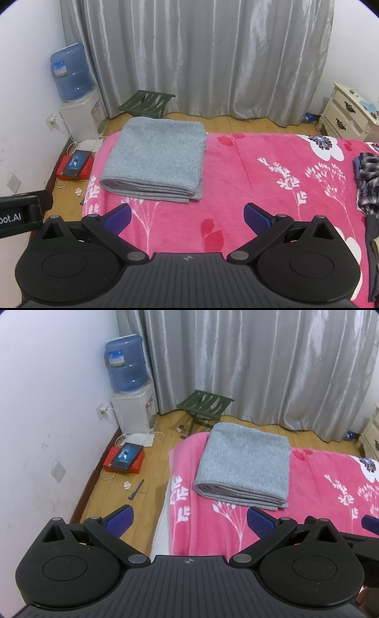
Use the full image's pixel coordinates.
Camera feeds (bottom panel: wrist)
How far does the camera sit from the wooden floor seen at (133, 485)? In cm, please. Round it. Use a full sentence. The estimated depth of the wooden floor seen at (133, 485) from the camera is 105 centimetres.
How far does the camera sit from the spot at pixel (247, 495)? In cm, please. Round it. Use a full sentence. The estimated depth of the spot at pixel (247, 495) from the camera is 40 centimetres.
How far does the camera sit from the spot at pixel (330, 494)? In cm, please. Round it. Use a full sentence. The estimated depth of the spot at pixel (330, 494) from the camera is 42 centimetres.
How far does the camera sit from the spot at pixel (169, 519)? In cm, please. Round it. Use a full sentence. The estimated depth of the spot at pixel (169, 519) from the camera is 41 centimetres.
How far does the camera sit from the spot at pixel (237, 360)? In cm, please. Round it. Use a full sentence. The estimated depth of the spot at pixel (237, 360) from the camera is 108 centimetres.
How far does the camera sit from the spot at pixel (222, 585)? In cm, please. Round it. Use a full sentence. The estimated depth of the spot at pixel (222, 585) from the camera is 5 centimetres.
